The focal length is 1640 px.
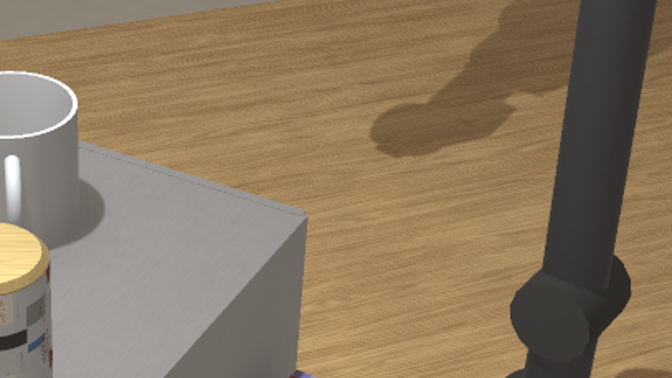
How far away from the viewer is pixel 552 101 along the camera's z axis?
1.740 meters

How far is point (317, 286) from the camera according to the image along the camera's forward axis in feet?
4.678

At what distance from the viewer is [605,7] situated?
1068 millimetres

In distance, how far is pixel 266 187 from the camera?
1.556 meters

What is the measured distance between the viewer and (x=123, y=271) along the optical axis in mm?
1060

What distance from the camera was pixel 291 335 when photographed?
1.172 metres

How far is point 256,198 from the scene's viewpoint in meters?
1.144

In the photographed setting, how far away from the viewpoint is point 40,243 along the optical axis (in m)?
0.868
